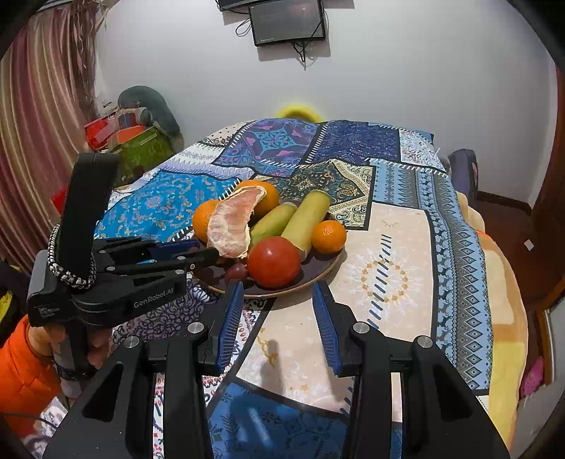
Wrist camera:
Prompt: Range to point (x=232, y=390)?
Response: 15.0 cm

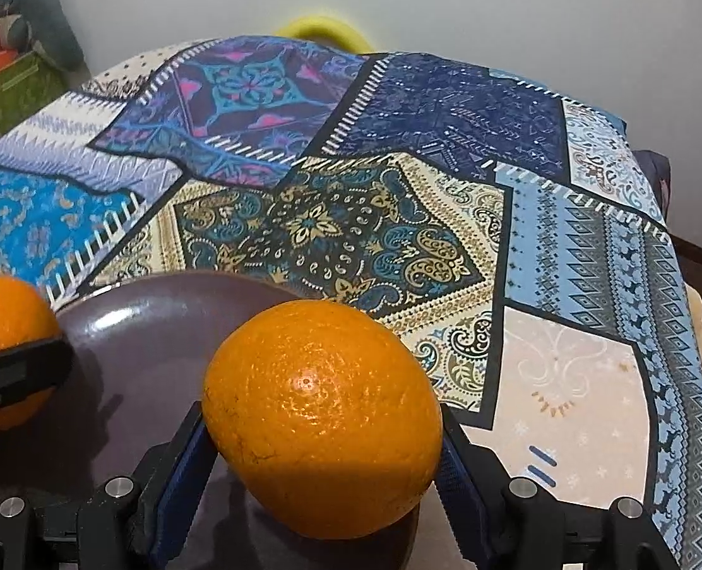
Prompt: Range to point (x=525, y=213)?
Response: 25.5 cm

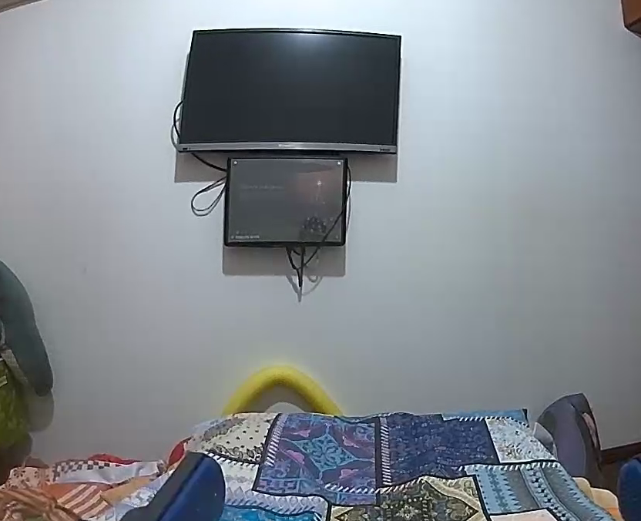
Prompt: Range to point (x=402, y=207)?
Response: 161.1 cm

